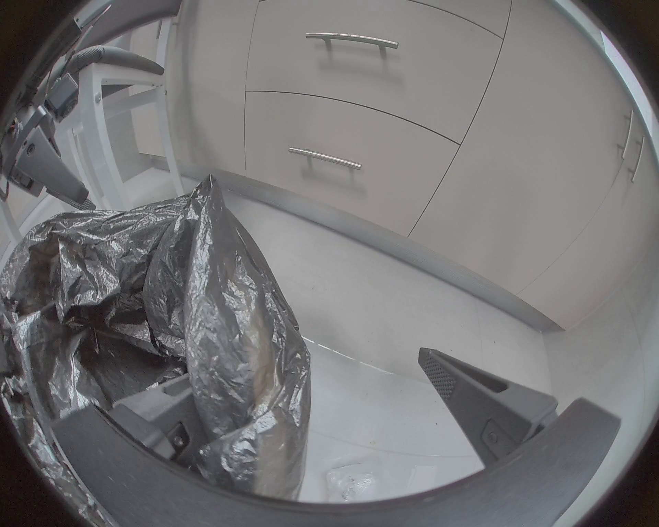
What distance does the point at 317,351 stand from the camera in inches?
11.88

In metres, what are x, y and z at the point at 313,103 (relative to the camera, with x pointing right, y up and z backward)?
(-0.032, 0.309, -0.270)

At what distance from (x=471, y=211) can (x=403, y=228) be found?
6.01 inches

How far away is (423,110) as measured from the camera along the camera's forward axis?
0.718 ft

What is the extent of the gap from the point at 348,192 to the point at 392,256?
24.6 cm

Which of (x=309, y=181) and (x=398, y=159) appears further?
(x=309, y=181)

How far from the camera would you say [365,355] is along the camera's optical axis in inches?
12.37

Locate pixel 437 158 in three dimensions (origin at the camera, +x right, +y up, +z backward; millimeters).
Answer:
(195, 191, -263)

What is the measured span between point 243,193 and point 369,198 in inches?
18.08

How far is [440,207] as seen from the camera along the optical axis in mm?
321

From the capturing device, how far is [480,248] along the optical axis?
0.335 m

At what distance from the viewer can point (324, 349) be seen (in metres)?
0.307

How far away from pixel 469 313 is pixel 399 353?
0.972 feet

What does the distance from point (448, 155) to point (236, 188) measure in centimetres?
64.1

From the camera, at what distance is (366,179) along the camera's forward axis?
34.6 cm

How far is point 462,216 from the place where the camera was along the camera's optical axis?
312 millimetres

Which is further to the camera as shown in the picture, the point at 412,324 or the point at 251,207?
the point at 251,207

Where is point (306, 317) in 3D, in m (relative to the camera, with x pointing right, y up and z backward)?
(-0.046, -0.107, -0.342)

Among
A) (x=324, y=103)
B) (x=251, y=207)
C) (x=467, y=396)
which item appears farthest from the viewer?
(x=251, y=207)

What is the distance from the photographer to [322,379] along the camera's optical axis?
0.272m

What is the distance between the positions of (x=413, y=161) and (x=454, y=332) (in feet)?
1.359

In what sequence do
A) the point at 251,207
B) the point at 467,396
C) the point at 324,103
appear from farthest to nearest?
the point at 251,207
the point at 324,103
the point at 467,396

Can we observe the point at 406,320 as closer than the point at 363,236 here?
Yes
